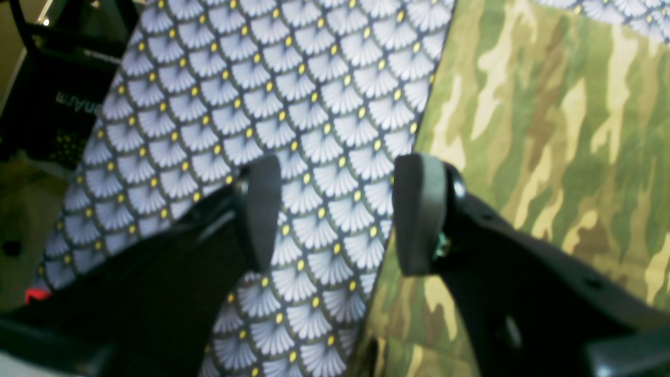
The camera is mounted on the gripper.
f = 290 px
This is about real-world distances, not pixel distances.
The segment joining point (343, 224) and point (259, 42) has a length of 16.1 centimeters.
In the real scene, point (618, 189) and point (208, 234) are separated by 24.2 centimeters, point to point.
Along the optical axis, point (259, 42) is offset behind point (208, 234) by 15.4 centimeters.
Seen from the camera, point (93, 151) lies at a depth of 23.5 centimeters.
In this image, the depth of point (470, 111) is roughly 19.8 centimeters.
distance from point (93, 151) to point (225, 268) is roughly 23.5 centimeters
